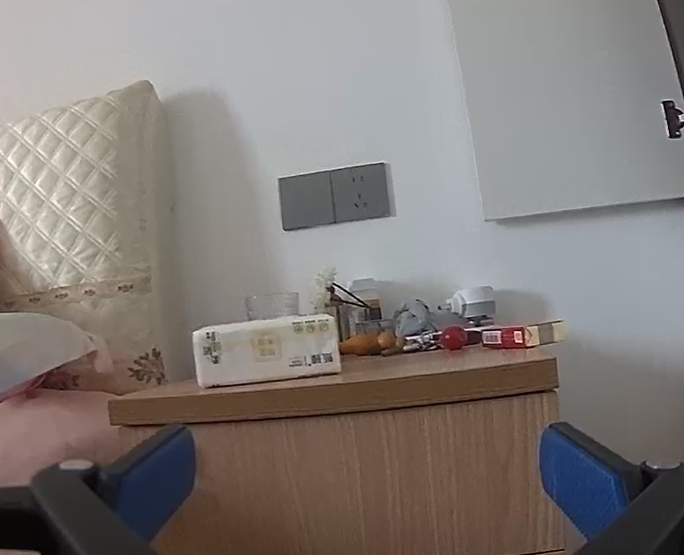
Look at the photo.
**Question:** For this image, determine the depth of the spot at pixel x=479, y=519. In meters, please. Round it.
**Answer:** About 0.47 meters

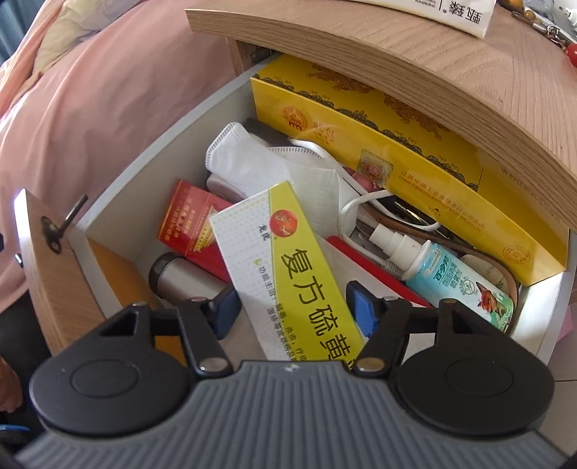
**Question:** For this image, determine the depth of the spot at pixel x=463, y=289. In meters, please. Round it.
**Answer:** About 0.15 meters

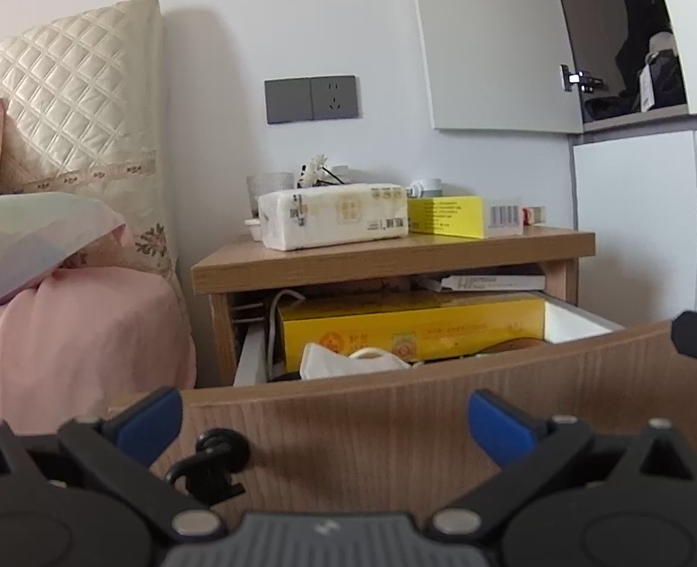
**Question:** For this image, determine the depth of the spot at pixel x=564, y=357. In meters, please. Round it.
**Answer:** About 0.17 meters

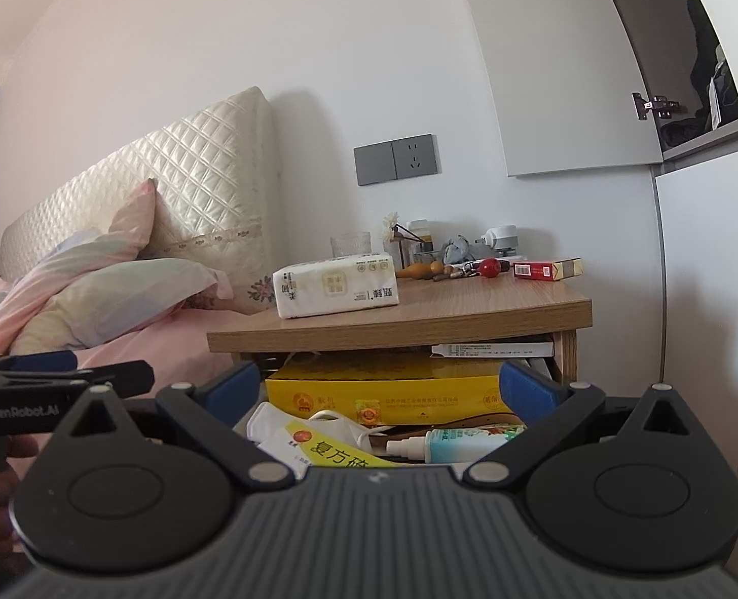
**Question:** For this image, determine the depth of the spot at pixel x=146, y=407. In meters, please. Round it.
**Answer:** About 0.08 meters

